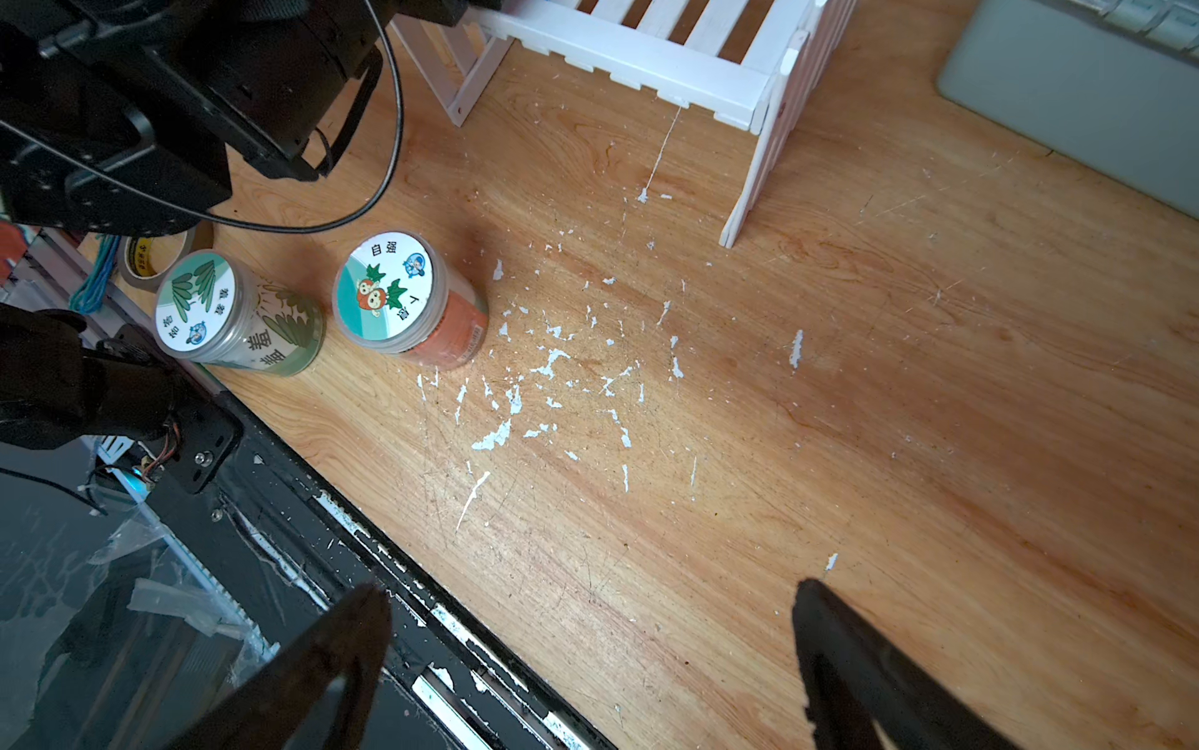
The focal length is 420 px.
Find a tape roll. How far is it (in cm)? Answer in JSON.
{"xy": [143, 261], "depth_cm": 45.6}
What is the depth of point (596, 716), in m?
0.295
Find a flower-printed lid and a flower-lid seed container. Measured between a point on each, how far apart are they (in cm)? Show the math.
Flower-printed lid: at (384, 285), depth ≈ 29.5 cm
Flower-lid seed container: at (231, 319), depth ≈ 31.8 cm
Gap in the image plane ≈ 13.0 cm
Depth gap = 31.8 − 29.5 = 2.3 cm
Total distance = √(gap in the image plane² + depth gap²) = √(13.0² + 2.3²) = 13.2 cm
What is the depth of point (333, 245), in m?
0.419
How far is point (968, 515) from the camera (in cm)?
27.7
